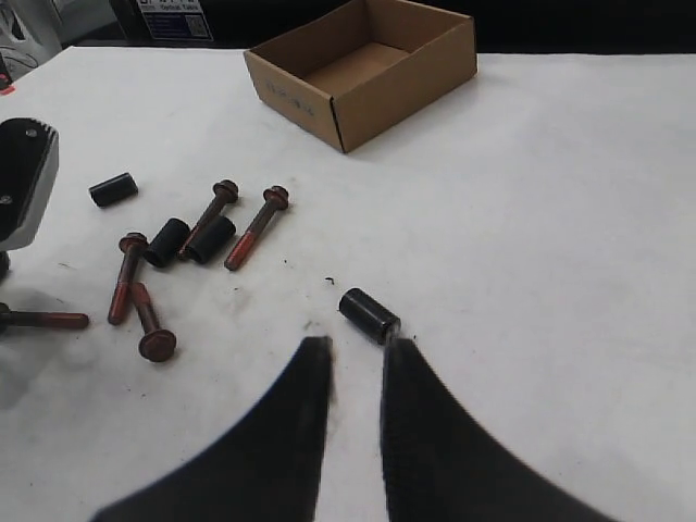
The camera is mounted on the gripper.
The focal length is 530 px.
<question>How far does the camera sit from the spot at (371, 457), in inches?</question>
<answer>Approximately 9.6 inches</answer>
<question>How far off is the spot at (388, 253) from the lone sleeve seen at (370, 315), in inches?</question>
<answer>Approximately 2.5 inches</answer>
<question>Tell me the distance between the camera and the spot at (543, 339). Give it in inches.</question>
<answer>Approximately 10.6 inches</answer>
